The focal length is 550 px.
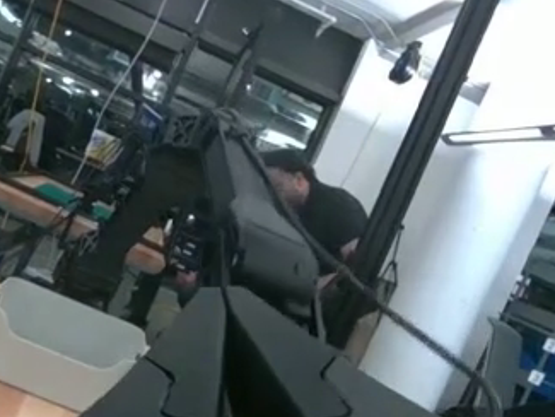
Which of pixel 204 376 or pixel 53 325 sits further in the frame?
pixel 53 325

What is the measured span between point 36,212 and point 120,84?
285.1cm

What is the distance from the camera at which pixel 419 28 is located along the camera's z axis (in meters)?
4.677

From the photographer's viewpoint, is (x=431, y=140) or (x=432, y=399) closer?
(x=431, y=140)

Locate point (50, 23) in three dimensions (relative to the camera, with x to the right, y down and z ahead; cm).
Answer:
(-187.9, -154.6, 432.3)

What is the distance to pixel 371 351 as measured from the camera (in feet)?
16.988

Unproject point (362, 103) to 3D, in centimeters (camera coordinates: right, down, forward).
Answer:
(71.9, -92.1, 504.7)

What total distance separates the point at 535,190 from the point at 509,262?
59.6cm

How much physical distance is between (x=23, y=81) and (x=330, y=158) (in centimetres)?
269.9

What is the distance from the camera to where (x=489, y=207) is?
4.794m

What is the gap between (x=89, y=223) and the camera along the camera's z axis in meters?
2.000

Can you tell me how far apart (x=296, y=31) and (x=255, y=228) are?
16.114 feet

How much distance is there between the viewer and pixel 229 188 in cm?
44.3

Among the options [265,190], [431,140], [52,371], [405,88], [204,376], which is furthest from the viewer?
[405,88]

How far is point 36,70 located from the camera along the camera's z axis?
429.7cm

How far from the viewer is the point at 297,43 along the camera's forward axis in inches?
198.47

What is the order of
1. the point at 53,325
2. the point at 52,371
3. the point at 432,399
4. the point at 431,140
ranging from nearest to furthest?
the point at 52,371 < the point at 53,325 < the point at 431,140 < the point at 432,399

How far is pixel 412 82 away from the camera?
5099 millimetres

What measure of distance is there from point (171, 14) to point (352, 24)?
1571mm

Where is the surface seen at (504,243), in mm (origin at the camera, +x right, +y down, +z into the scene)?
(1746, 274, 4726)

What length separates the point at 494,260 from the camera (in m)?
4.728

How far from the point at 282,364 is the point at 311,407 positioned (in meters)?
0.011

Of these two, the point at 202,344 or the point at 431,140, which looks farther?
the point at 431,140
